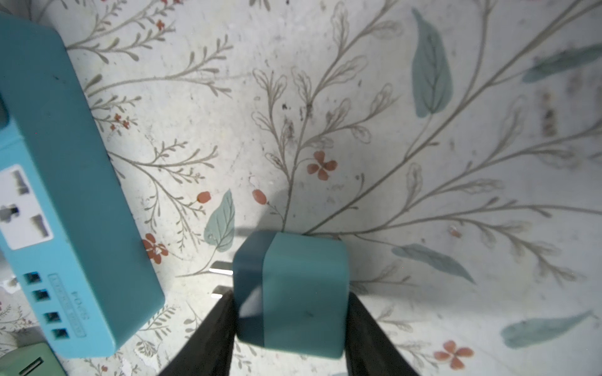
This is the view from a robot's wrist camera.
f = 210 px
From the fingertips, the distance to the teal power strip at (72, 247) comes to 3.9 inches.
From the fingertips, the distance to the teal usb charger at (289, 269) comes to 1.0 inches.
